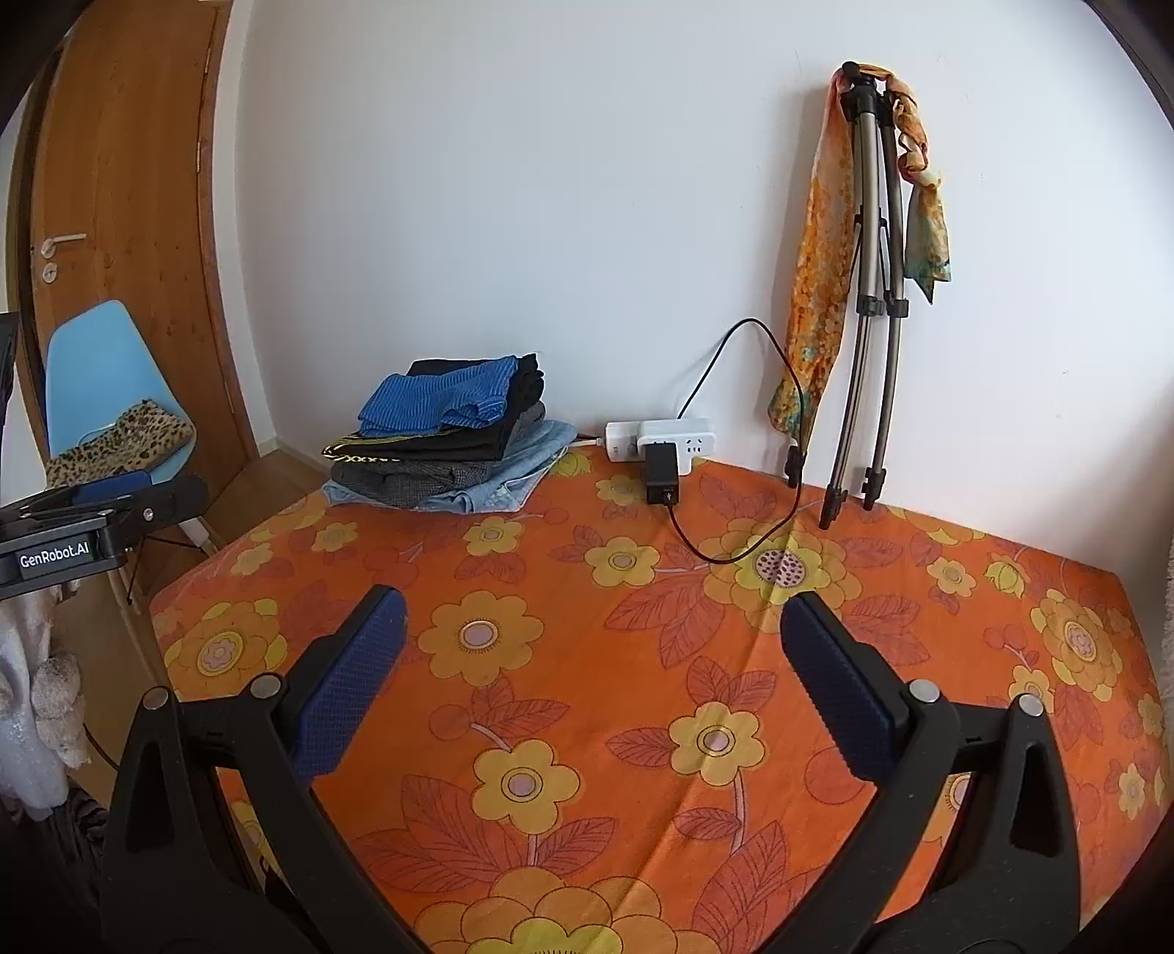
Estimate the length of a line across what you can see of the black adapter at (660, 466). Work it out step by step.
Real span ≈ 7.4 cm
Opposite edges: (660, 442), (662, 504)
Span in the image = √((662 - 660)² + (504 - 442)²) = 62 px
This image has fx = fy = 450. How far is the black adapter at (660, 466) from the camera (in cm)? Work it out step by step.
Depth = focal length · real span / span in the image = 450 · 7.4 / 62 = 53.7 cm
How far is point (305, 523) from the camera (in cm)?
51.9
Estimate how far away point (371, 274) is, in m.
0.814
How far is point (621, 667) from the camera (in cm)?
32.8
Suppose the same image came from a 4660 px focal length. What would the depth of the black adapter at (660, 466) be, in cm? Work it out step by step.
Depth = focal length · real span / span in the image = 4660 · 7.4 / 62 = 556.2 cm
